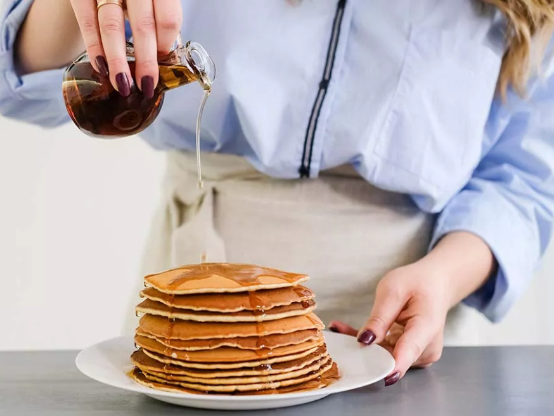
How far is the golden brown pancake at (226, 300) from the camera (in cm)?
71.5
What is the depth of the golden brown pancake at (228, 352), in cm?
70.5
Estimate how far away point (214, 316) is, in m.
0.723
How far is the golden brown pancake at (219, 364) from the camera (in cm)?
70.6
